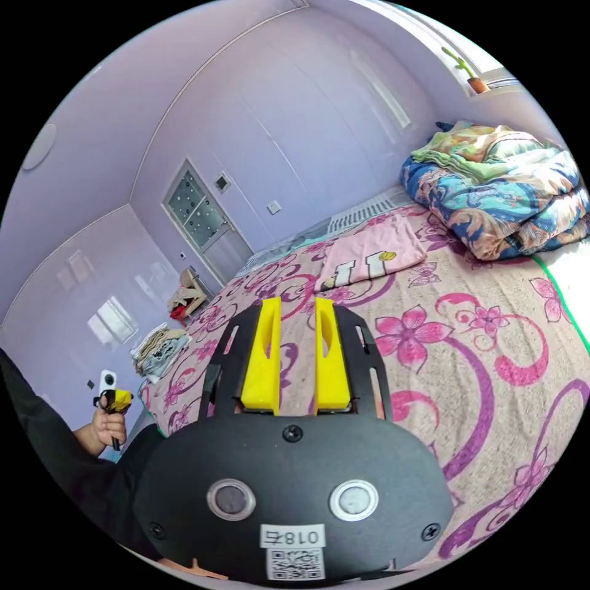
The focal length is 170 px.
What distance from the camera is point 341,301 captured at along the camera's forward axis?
0.437m

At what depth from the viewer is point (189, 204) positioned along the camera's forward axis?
6.075 feet

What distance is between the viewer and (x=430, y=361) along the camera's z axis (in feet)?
0.655

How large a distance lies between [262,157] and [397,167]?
3.928ft

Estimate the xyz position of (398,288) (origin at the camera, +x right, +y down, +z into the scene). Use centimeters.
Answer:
(23.5, -2.8, 35.8)

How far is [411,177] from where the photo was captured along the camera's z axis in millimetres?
672

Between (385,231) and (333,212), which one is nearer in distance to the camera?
(385,231)

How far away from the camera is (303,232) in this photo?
4.751 feet

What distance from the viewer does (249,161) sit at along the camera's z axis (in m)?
1.323

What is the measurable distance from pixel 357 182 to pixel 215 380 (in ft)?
5.304

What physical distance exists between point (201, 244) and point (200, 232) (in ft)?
0.623

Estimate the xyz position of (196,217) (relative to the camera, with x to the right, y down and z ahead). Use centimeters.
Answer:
(-137.4, -114.2, 197.6)

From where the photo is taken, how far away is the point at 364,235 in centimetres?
68.3

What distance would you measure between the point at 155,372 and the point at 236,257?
1818mm

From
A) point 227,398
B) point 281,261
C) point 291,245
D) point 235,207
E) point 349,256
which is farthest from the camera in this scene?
point 235,207

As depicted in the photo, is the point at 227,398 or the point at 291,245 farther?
the point at 291,245

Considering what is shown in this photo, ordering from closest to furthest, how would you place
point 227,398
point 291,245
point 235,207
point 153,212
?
point 227,398
point 291,245
point 235,207
point 153,212

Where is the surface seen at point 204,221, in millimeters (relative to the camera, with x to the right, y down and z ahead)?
(-1226, -1057, 1982)

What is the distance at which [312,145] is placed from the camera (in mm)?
1097

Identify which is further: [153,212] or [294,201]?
[153,212]

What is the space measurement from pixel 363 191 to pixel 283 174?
73.8cm

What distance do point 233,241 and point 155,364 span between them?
1.754 m

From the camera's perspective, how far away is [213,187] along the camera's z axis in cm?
160.2
